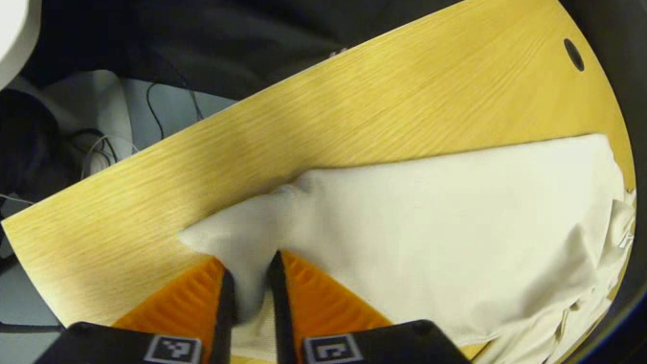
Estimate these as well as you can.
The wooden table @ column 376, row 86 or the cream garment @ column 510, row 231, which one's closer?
I'd say the wooden table.

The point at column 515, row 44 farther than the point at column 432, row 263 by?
Something like 6.7 cm.

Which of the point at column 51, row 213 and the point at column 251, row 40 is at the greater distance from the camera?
The point at column 251, row 40 is deeper.

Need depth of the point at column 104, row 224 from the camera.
The camera is 12.6 cm from the point at column 104, row 224.

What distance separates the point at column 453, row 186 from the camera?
Approximately 19.9 cm.

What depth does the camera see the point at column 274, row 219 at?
Its depth is about 14.9 cm.

